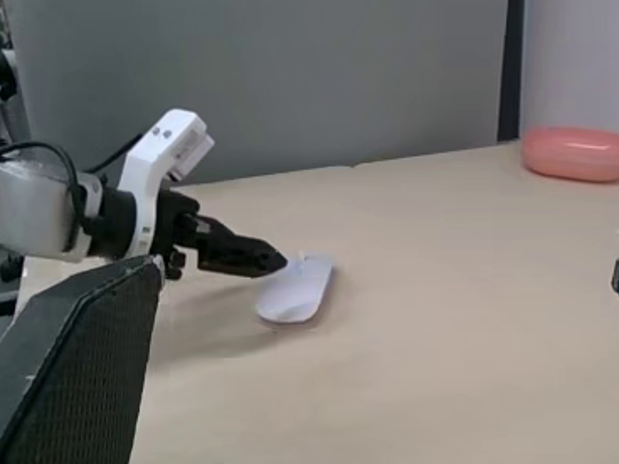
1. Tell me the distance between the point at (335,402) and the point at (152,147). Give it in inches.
Approx. 8.5 inches
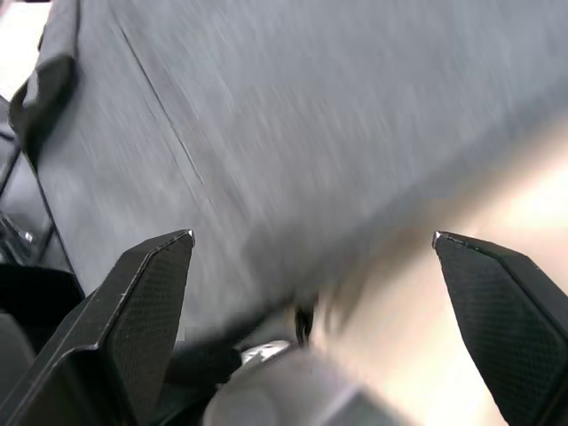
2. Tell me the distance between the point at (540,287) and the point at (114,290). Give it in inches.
Approx. 3.3 inches
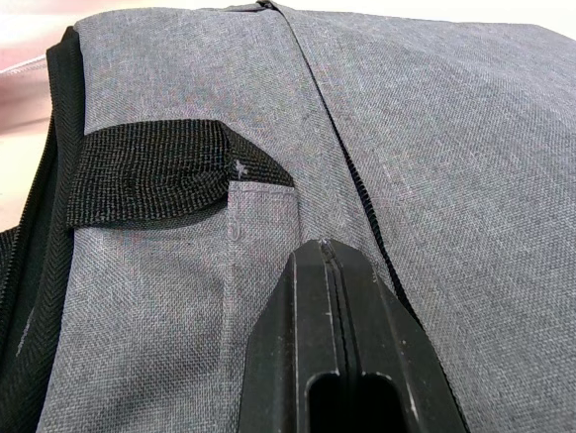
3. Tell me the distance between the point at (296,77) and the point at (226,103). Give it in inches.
Approx. 1.0 inches
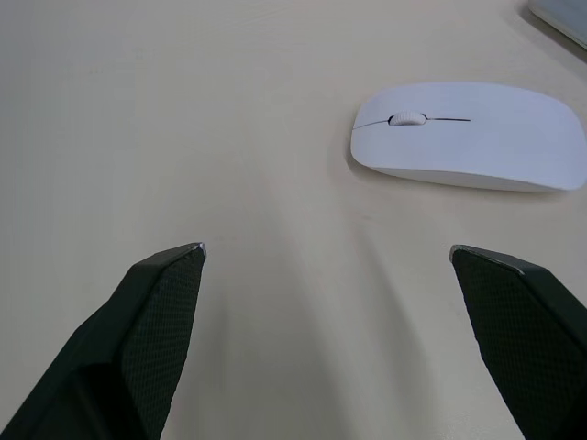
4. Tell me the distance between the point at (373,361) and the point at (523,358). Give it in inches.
Approx. 3.2 inches
